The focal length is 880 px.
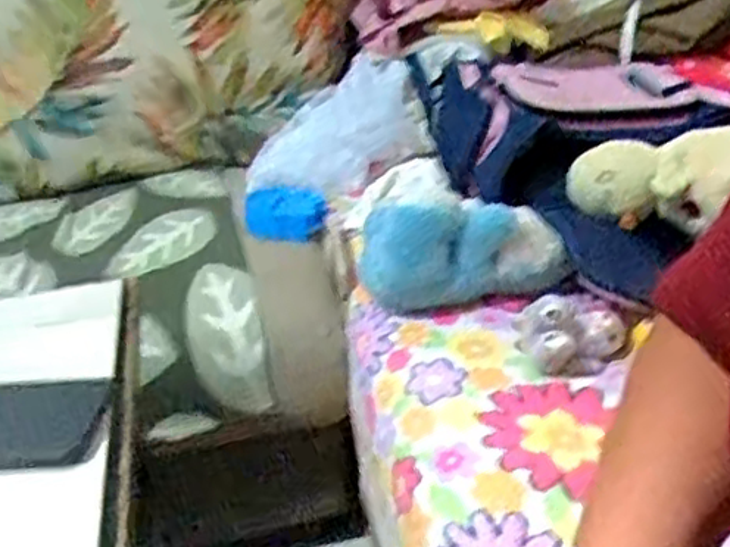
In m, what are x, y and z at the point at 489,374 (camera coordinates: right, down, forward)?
(0.112, 0.091, 0.786)

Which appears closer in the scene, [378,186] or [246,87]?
[378,186]

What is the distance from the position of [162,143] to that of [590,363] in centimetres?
78.6

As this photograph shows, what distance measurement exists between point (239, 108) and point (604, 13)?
59.1 centimetres

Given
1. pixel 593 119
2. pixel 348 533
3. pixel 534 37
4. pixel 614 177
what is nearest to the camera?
pixel 614 177

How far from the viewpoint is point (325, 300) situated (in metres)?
1.249

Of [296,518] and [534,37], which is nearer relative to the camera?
[296,518]

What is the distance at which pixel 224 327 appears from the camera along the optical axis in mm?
989

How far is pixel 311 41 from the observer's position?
1.346m

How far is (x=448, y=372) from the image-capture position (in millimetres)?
806

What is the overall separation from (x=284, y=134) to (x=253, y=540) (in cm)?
55.1

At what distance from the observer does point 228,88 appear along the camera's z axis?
1.294m

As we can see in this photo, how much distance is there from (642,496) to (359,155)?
93.5 centimetres

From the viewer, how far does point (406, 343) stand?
2.834 feet

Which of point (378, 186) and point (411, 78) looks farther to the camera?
point (411, 78)

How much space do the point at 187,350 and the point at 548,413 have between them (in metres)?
0.424

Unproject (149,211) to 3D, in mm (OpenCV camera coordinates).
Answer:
(-302, -88, 1233)

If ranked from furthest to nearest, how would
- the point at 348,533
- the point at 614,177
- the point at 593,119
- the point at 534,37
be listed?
1. the point at 534,37
2. the point at 348,533
3. the point at 593,119
4. the point at 614,177

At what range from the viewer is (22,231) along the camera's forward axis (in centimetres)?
127.3

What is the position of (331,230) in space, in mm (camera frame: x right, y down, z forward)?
(-43, -57, 1151)

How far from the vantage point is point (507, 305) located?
2.899 feet

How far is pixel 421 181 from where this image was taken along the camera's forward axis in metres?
1.106

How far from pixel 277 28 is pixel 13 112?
1.289ft
